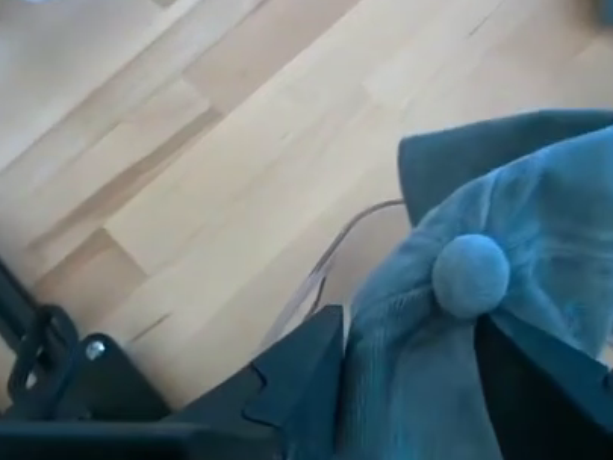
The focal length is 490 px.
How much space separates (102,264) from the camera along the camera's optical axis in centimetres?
32.4

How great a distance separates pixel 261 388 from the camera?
0.231ft

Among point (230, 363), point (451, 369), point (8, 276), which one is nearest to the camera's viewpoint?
point (230, 363)

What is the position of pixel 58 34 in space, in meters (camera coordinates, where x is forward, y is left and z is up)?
(0.366, 0.175, 0.139)

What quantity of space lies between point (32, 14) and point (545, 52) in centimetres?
37.0

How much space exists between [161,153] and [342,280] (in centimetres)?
14.9

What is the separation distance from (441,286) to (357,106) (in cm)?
25.8

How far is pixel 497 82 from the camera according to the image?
0.337 meters

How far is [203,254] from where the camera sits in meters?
0.321

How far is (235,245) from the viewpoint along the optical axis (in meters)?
0.321

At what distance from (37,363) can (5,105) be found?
182mm

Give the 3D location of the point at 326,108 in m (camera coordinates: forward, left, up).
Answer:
(0.340, -0.014, 0.084)

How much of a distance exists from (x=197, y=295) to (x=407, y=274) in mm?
230

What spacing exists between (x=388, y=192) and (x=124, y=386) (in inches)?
7.78

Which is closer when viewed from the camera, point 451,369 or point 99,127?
point 451,369

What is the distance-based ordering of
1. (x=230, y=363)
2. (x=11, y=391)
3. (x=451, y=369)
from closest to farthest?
1. (x=230, y=363)
2. (x=451, y=369)
3. (x=11, y=391)

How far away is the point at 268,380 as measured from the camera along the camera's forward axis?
73mm

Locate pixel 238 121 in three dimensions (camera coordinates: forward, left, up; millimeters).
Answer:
(342, 46, 74)

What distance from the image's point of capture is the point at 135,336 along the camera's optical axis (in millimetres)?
311

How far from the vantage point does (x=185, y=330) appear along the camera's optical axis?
0.310m

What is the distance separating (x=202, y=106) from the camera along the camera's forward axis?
34.6 cm

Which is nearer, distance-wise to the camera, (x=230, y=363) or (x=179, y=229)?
(x=230, y=363)

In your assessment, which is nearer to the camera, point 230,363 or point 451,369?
point 230,363
